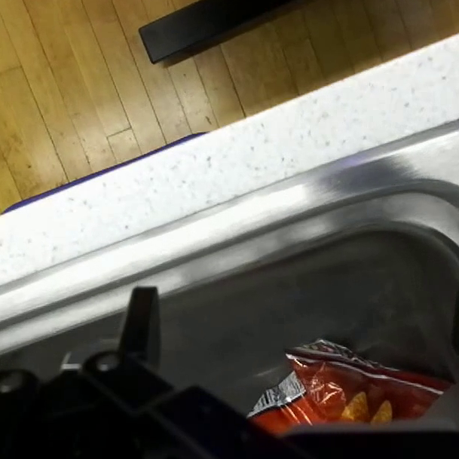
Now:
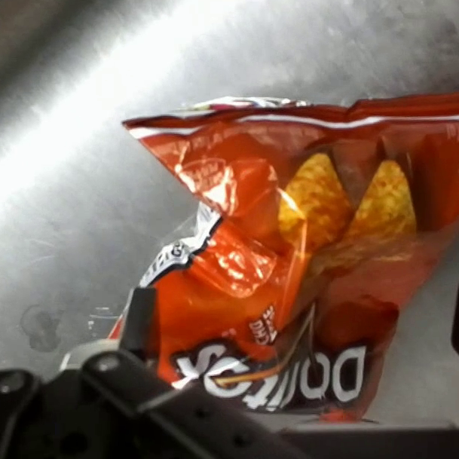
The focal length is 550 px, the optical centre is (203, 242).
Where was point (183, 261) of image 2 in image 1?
[279, 404]
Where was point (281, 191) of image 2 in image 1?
[345, 404]
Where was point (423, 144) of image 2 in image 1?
[401, 394]
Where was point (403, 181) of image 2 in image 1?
[390, 409]
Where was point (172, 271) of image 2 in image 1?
[274, 409]
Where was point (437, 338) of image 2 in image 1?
out of view
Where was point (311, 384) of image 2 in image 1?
out of view
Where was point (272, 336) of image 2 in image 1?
hidden
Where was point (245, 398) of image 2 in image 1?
out of view
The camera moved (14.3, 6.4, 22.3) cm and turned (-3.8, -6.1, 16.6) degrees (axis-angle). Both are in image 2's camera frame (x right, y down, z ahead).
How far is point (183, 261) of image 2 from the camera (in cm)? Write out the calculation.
Match in image 1: (279, 404)
Lens distortion: small
With the camera's turn undone = (279, 404) rotated by (3.8, 6.1, -16.6) degrees = (376, 332)
Shift in x = 376 - 183 = 193 px
Pixels from centre = 376 - 203 = 173 px
Depth = (focal length * move right - pixels from centre * move ahead) / shift = (550 * 14.3 - 173 * 22.3) / 193 = (7865 - 3857.9) / 193 = 4007.1 / 193 = 20.8 cm
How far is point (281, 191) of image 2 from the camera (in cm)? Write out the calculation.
Match in image 1: (345, 404)
Lens distortion: small
With the camera's turn undone = (345, 404) rotated by (3.8, 6.1, -16.6) degrees = (443, 314)
Shift in x = 443 - 281 = 162 px
Pixels from centre = 443 - 203 = 240 px
Depth = (focal length * move right - pixels from centre * move ahead) / shift = (550 * 14.3 - 240 * 22.3) / 162 = (7865 - 5352) / 162 = 2513 / 162 = 15.5 cm
